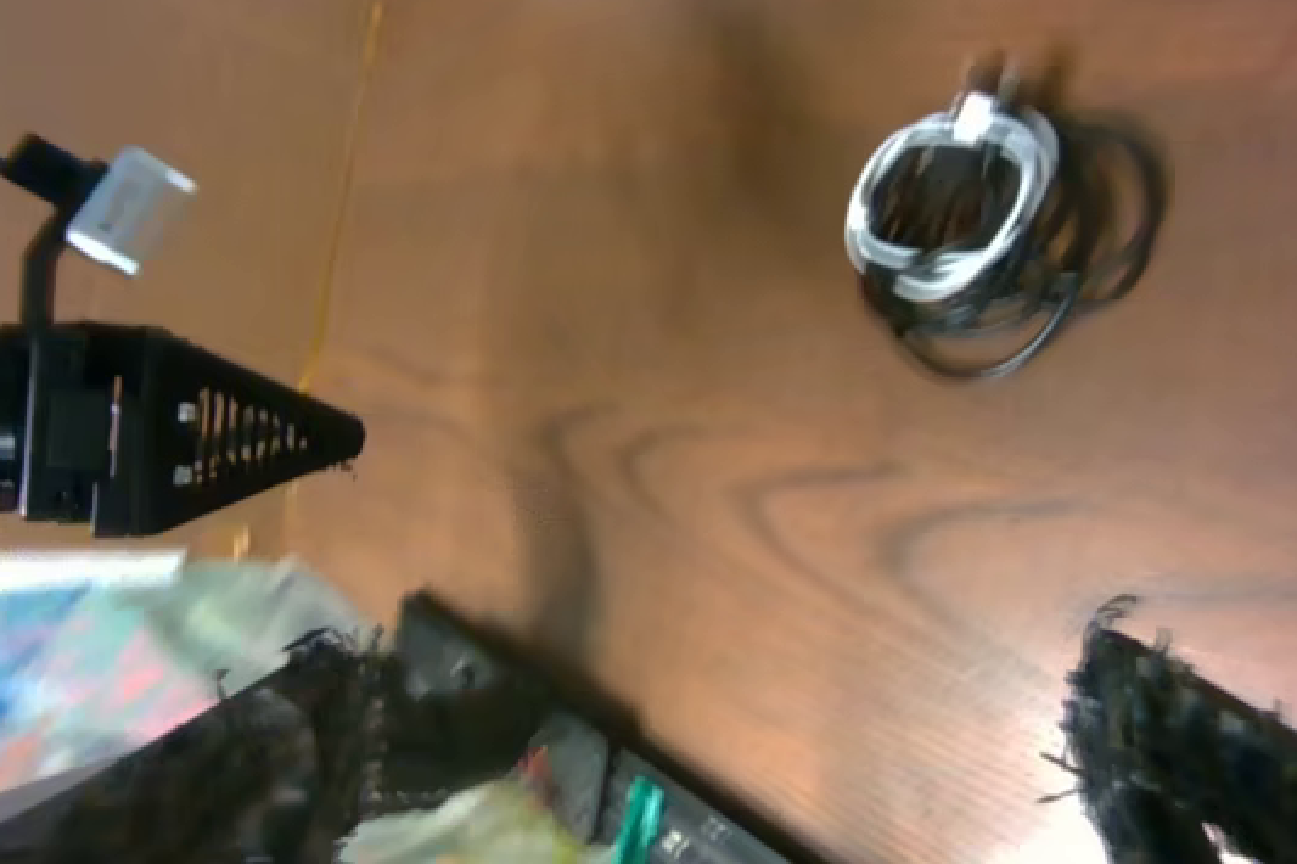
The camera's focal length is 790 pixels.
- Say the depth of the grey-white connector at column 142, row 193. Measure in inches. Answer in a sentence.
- Looking through the camera, the grey-white connector at column 142, row 193 is about 10.8 in away.
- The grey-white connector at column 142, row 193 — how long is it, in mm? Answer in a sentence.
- The span of the grey-white connector at column 142, row 193 along its longest direction is 41 mm.
